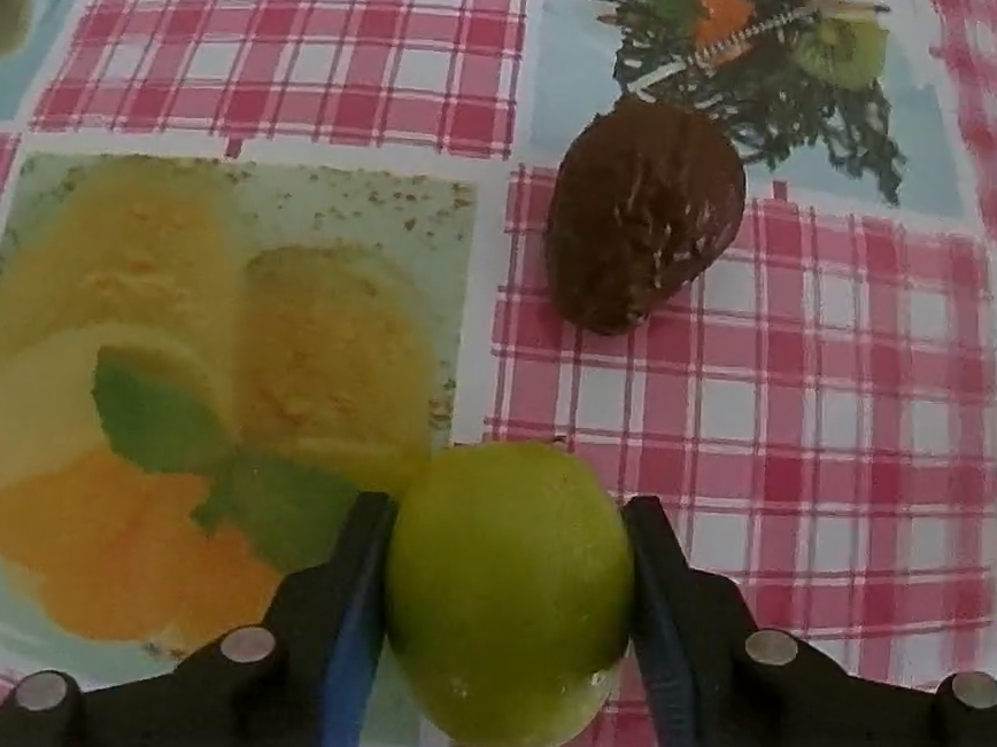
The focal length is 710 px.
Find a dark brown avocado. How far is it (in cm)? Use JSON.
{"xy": [643, 217], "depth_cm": 12.0}
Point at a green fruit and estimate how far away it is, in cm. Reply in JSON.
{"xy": [507, 599], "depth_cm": 8.9}
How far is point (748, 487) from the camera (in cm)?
13.1
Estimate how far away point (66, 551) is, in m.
0.12
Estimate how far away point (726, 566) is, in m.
0.13
